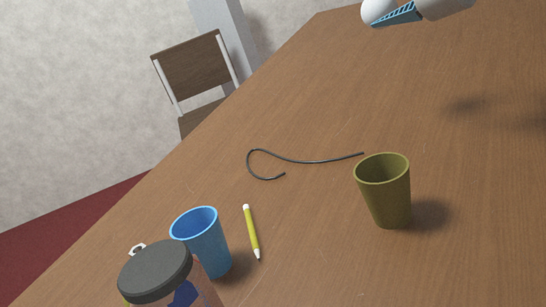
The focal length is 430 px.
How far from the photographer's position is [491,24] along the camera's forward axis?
1.022m

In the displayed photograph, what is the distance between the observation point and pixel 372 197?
1.700 ft

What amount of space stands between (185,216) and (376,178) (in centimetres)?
26.0

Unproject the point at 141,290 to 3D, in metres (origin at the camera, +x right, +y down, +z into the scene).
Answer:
(-0.119, 0.124, 0.389)

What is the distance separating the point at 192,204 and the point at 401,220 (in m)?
0.372

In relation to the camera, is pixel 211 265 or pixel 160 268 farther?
pixel 211 265

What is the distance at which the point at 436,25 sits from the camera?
3.731 feet

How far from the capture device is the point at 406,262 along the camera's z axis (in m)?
0.490

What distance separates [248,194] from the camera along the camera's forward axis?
2.374 feet

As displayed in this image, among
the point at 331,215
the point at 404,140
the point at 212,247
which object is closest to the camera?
the point at 212,247

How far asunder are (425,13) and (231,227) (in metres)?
0.407

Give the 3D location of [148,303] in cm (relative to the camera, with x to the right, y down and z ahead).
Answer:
(-11.3, 13.6, 39.1)

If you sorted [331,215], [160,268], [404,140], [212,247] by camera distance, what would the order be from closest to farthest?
[160,268] < [212,247] < [331,215] < [404,140]

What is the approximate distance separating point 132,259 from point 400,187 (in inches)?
12.09

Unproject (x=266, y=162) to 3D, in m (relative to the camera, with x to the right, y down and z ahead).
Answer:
(-0.012, 0.018, 0.798)

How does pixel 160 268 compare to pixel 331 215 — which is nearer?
pixel 160 268

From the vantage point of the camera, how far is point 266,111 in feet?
3.324

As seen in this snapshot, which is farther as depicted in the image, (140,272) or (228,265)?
(228,265)

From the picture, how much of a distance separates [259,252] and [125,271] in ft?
0.661

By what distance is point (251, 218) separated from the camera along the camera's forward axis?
2.127 feet

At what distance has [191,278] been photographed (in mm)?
409

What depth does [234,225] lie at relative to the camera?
66.2 cm

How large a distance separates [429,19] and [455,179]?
0.218 metres
